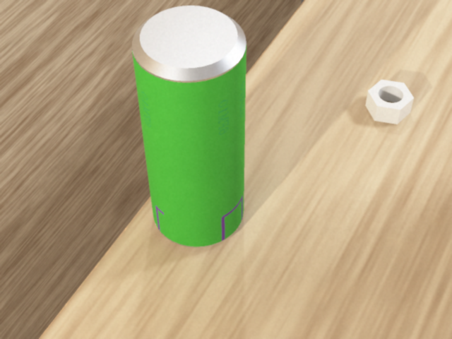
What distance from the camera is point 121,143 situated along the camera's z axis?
35.55 inches

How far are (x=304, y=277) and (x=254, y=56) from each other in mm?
803

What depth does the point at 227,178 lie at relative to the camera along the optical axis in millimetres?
403

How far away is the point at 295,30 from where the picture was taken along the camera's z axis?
0.570 metres

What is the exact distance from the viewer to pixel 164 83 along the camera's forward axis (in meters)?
0.347

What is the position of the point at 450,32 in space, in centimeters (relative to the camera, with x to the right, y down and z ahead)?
(16.4, -10.0, 56.7)

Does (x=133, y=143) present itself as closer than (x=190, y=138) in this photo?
No

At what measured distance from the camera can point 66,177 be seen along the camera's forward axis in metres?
0.819

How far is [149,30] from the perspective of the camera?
360 millimetres

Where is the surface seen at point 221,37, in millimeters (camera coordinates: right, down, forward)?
(-2, -61, 357)

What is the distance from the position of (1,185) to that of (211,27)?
417 millimetres

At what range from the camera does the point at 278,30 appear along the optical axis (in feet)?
4.110

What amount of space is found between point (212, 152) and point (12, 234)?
17.37 inches

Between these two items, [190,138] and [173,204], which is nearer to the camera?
[190,138]

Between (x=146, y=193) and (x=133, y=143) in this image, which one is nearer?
(x=133, y=143)

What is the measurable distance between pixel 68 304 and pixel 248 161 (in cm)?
14.3

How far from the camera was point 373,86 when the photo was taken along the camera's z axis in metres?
0.510

